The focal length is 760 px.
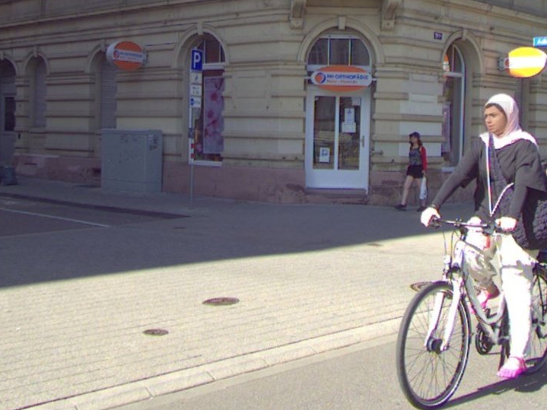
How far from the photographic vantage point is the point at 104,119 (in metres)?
20.2

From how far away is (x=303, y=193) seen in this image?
16.3 m

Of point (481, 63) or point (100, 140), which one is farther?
point (100, 140)

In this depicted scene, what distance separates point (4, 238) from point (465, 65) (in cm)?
1215

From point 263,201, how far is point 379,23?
4.44 meters

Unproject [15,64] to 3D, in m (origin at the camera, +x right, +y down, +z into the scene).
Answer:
(-7.73, -4.03, 21.84)

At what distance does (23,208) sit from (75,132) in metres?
5.81

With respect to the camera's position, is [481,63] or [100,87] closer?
[481,63]

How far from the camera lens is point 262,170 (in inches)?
649

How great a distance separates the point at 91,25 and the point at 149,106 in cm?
306

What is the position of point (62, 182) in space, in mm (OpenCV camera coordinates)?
(-5641, -551, 19749)

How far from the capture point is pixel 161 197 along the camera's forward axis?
16891 mm

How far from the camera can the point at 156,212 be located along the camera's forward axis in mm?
15216

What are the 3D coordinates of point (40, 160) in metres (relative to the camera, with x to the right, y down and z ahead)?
(-6.73, -1.23, 21.26)

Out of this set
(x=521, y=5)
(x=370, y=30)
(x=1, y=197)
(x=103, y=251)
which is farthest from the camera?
(x=521, y=5)

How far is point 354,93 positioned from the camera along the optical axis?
54.5 feet

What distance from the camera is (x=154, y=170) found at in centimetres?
1796

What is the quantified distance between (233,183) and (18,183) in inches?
259

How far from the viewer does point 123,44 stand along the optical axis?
58.1 ft

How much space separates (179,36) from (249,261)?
9.91m

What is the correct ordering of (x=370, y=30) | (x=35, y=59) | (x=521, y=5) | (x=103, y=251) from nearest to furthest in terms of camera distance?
(x=103, y=251) < (x=370, y=30) < (x=521, y=5) < (x=35, y=59)

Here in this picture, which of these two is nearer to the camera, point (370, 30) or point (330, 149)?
point (370, 30)

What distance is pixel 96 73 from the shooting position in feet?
65.5
